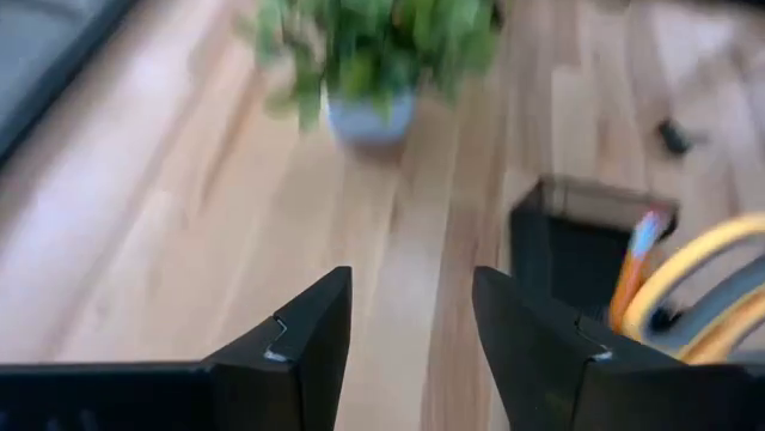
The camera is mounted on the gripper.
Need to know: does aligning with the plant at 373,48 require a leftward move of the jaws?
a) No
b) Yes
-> b
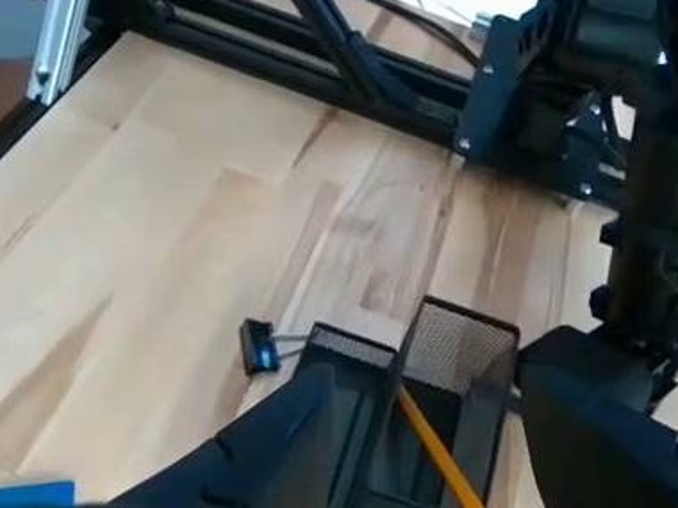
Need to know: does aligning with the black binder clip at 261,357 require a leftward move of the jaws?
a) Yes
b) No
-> a
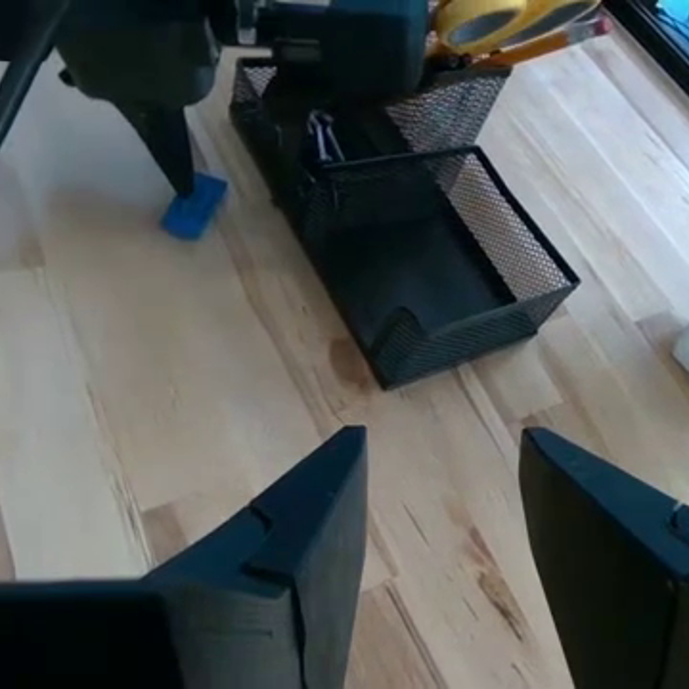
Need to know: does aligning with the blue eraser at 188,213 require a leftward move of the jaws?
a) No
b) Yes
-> b
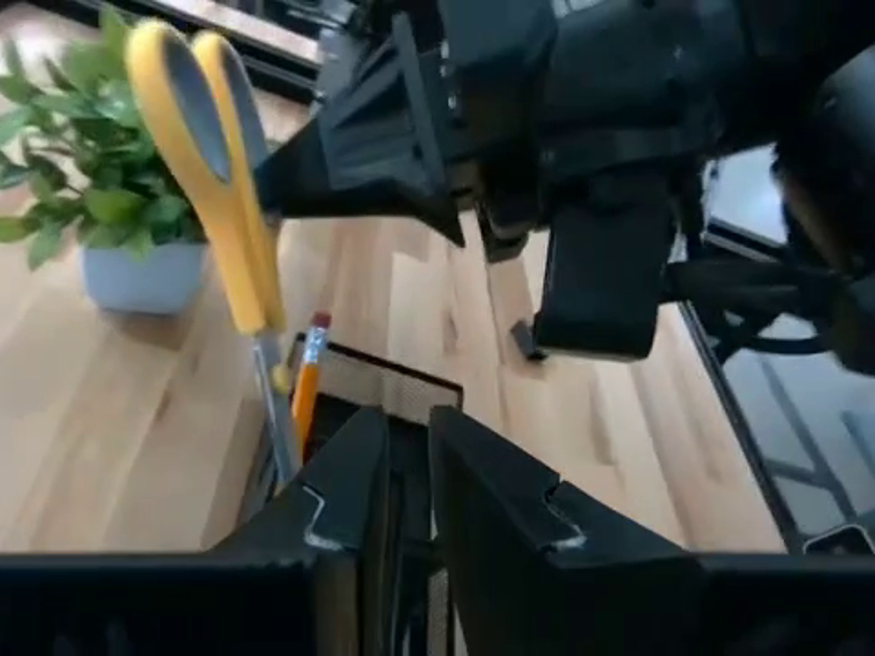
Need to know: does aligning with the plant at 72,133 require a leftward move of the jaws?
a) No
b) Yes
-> b
